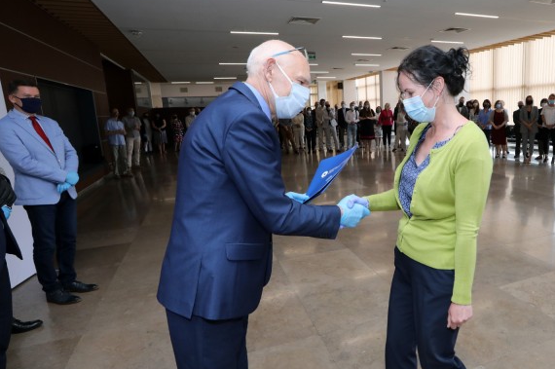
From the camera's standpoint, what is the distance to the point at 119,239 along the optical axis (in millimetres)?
4147

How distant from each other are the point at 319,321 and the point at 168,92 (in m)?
21.2

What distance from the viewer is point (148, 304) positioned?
2.67 metres

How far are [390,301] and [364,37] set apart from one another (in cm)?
1022

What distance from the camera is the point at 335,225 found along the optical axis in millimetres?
1071

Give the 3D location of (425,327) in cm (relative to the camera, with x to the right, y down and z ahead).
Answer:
(52, 51, 127)

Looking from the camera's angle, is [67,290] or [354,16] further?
[354,16]

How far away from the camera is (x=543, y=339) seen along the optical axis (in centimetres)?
203

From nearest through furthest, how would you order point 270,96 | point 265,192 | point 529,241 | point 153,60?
point 265,192
point 270,96
point 529,241
point 153,60

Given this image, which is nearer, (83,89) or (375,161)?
(83,89)

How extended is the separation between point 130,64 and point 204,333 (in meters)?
13.4

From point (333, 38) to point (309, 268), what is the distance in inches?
346

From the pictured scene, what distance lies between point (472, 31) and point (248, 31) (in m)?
6.42

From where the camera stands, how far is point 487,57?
14.6 metres

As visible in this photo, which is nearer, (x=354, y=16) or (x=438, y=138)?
(x=438, y=138)

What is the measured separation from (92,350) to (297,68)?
210 centimetres

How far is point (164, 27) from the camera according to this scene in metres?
8.20

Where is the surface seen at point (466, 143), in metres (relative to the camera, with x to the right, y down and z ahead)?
(0.60, -0.13, 1.13)

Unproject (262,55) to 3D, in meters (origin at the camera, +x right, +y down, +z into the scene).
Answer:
(-0.05, -0.39, 1.09)

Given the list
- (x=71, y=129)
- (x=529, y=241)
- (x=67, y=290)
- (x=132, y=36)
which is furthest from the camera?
(x=132, y=36)

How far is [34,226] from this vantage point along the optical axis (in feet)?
8.50

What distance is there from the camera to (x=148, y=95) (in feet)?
60.1

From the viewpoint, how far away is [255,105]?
3.29 ft
